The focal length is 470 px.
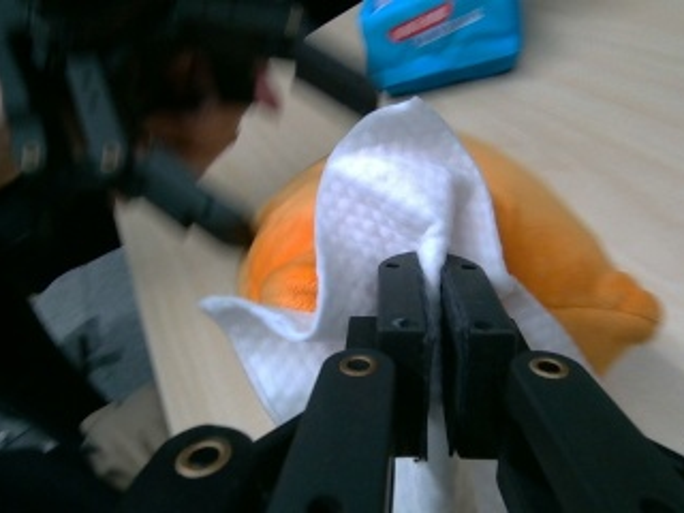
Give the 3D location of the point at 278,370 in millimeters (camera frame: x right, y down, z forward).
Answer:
(-16, 29, 120)

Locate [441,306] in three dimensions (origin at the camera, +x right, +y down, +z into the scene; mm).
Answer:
(20, 10, 94)

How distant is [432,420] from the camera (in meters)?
0.088

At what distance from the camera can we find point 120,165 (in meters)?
0.152

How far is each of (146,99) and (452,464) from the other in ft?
0.585

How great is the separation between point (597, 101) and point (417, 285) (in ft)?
0.853

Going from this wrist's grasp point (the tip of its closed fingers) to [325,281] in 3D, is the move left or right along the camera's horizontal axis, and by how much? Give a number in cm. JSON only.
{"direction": "left", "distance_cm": 2.2}

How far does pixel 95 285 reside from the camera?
5.119ft

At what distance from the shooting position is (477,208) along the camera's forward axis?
13.4 cm

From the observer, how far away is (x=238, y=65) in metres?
0.193

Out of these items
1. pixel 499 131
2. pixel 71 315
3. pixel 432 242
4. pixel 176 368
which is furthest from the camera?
pixel 71 315

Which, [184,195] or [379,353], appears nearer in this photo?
[379,353]

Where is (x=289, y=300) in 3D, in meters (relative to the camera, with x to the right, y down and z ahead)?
(-0.015, 0.012, 0.134)

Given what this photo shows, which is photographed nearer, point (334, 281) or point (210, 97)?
point (334, 281)

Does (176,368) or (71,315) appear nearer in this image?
(176,368)

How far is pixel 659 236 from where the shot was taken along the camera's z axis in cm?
20.6

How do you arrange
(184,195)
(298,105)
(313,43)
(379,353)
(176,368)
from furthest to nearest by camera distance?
(298,105), (176,368), (313,43), (184,195), (379,353)

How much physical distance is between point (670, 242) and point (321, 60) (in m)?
0.175

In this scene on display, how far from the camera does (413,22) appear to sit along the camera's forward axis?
1.056ft

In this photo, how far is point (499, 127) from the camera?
0.299 meters

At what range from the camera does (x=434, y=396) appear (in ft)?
0.289

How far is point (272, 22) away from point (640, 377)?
0.200 meters

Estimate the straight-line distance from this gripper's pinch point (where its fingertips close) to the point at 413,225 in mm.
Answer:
19

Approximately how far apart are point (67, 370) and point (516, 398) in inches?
18.97

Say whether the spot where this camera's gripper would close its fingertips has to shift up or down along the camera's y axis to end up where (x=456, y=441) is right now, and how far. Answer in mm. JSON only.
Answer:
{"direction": "down", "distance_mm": 24}

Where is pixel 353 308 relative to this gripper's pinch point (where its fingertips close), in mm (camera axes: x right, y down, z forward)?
(-15, 7, 10)
